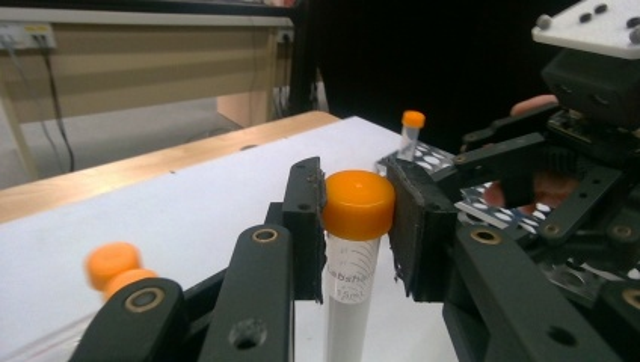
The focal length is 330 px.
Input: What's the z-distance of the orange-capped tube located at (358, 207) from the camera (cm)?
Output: 8.9 cm
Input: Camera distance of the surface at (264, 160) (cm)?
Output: 48.5 cm
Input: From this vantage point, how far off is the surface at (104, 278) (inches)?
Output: 5.5 in
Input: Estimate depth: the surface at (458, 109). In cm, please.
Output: 113.5 cm
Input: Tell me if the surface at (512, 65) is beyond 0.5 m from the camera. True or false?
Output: True
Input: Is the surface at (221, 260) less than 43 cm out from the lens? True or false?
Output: True
